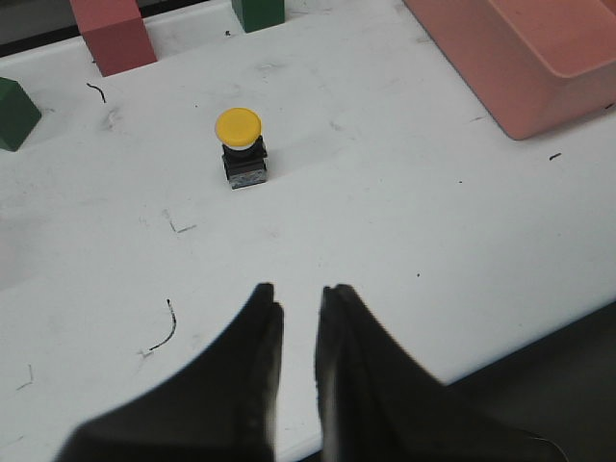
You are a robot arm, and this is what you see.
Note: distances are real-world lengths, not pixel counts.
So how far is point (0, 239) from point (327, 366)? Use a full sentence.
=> The distance separating point (0, 239) and point (327, 366) is roughly 40.8 centimetres.
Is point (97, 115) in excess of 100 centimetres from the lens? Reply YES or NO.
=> NO
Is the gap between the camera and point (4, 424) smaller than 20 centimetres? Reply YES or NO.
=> NO
